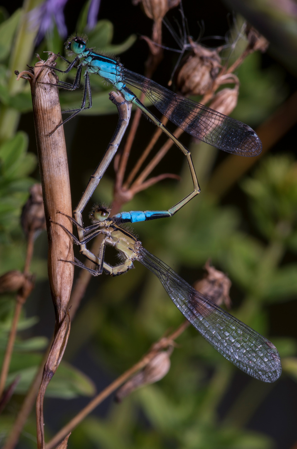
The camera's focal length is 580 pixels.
(1) Work out how far the mating damselfly pair near column 128, row 246 is from the camera's viewpoint.
(A) 64mm
(B) 139mm
Solution: A
(2) How long would a straight line from the mating damselfly pair near column 128, row 246 to the green leaf near column 57, row 384 be? A rough figure will do.
Solution: 17mm
(3) Tell me the distance between the camera and the green leaf near column 57, row 384.
(A) 110mm
(B) 65mm
Solution: B
(4) How much is the distance from the dried seed pod near column 147, row 374 to point column 122, row 86?
(A) 19mm
(B) 31mm
(C) 50mm
Solution: B
